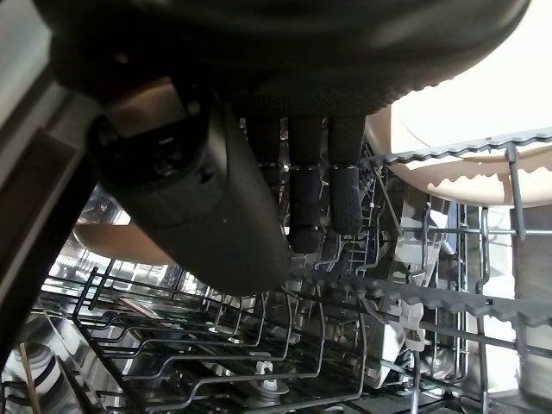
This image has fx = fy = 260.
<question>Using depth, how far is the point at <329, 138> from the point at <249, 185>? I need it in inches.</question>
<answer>2.6 inches.</answer>
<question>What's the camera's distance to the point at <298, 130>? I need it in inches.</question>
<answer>4.5 inches.</answer>
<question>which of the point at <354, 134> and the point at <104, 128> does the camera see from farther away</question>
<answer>The point at <354, 134>.</answer>
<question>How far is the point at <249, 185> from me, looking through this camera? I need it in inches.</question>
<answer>2.5 inches.</answer>
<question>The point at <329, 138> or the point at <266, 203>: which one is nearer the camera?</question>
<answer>The point at <266, 203>.</answer>
